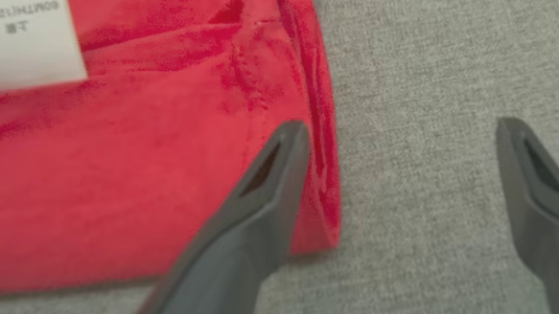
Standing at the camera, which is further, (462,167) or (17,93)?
(17,93)

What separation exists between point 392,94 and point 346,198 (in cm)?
3.1

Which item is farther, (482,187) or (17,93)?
(17,93)

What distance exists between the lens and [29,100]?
0.143 m

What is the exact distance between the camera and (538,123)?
4.30 inches

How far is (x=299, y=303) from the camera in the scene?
0.113 m

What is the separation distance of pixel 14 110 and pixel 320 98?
8.3 cm

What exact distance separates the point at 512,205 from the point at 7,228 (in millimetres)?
116

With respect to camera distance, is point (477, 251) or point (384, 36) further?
point (384, 36)

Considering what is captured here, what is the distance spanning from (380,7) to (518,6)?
0.042m

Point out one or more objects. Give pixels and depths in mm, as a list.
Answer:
- white label (18, 22): 131 mm

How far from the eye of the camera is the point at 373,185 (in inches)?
4.61

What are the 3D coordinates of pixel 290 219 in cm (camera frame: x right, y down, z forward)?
(0.2, 1.2, 9.4)

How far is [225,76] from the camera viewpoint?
128 millimetres

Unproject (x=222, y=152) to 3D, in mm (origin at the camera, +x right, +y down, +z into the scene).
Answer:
(-13, -1, 120)

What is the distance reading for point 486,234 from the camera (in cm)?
10.4

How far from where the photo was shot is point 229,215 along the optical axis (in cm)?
8.6

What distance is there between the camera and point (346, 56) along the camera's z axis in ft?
0.442
